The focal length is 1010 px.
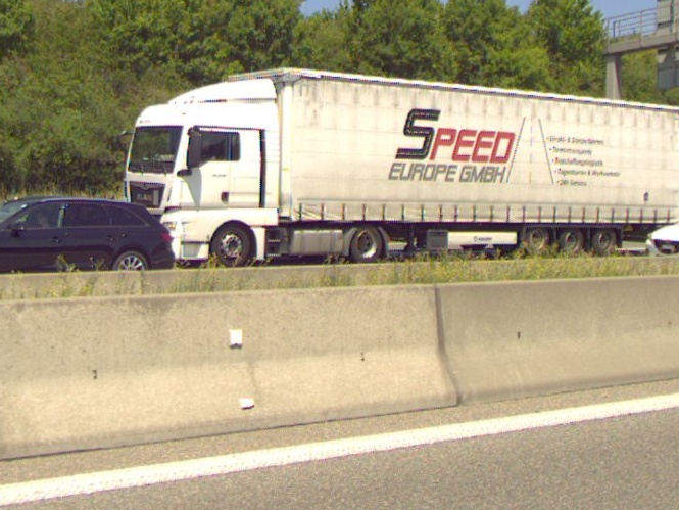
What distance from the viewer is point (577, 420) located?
6.87 meters

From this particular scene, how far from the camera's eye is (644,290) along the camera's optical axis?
920 cm

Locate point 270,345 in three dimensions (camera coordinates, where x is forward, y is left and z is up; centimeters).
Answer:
(665, 47, -57)

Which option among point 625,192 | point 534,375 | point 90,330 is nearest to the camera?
point 90,330

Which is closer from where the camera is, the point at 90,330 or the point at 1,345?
the point at 1,345

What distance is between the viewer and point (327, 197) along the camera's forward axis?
22.4 metres

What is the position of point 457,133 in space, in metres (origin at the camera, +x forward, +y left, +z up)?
(24.74, -2.78, 2.81)

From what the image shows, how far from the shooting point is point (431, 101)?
78.9 feet

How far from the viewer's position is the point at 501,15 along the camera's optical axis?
61.4m

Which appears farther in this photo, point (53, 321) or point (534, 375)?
point (534, 375)

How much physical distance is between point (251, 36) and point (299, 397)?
4332 centimetres

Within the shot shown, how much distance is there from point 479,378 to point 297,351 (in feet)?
5.09

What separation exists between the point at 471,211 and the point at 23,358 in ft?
66.6

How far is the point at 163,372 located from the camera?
20.1ft

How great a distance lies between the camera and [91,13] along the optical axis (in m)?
45.0

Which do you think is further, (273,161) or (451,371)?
(273,161)

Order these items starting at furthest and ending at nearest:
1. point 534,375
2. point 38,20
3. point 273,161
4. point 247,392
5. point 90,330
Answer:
point 38,20
point 273,161
point 534,375
point 247,392
point 90,330

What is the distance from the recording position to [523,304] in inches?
323

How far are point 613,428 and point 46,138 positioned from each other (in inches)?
1294

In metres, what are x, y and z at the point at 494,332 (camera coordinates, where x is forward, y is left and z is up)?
(8.02, -1.15, -0.56)

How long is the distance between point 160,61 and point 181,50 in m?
2.33

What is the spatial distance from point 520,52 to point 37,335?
2152 inches

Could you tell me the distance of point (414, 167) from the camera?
23.9 m
